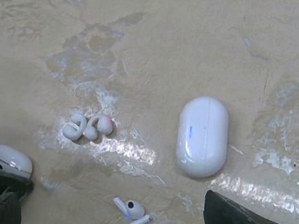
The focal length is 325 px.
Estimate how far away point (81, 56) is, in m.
0.341
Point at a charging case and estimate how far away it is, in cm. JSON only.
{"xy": [9, 159], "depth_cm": 31.7}
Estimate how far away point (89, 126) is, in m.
0.308
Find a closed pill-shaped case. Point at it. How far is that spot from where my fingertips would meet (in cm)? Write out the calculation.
Where the fingertips would meet: at (111, 199), depth ≈ 14.9 cm
Closed pill-shaped case: at (203, 136), depth ≈ 25.5 cm
Forward = object depth − fingertip depth = 25.5 − 14.9 = 10.6 cm
Right of the fingertips ≈ 7.2 cm
Down from the fingertips ≈ -3.6 cm
Straight-line distance = √(forward² + right² + down²) = √(10.6² + 7.2² + (-3.6)²) = 13.3 cm
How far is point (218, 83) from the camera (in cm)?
28.5
